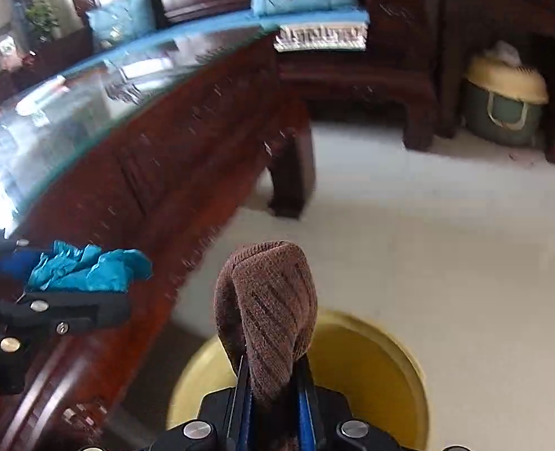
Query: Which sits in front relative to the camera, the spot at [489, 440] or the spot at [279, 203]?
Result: Closer: the spot at [489, 440]
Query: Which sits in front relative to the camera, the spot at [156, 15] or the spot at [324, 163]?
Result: Closer: the spot at [324, 163]
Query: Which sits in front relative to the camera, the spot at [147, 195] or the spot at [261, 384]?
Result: Closer: the spot at [261, 384]
